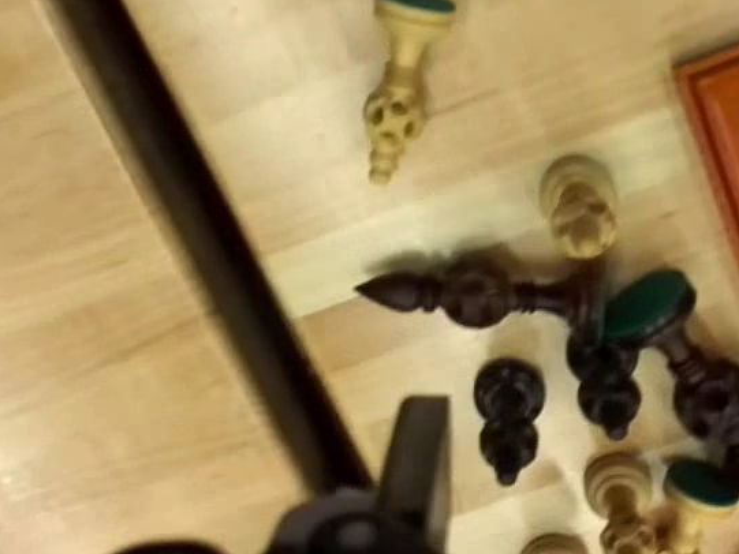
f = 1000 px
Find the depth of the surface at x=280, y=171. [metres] approx. 0.371 m
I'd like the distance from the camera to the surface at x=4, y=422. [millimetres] approx. 421 mm
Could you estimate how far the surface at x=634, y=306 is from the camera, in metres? approx. 0.345 m
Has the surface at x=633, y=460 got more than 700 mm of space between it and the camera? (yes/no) no
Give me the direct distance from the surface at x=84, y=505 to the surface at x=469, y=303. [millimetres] approx. 188 mm
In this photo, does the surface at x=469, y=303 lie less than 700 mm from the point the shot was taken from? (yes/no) yes
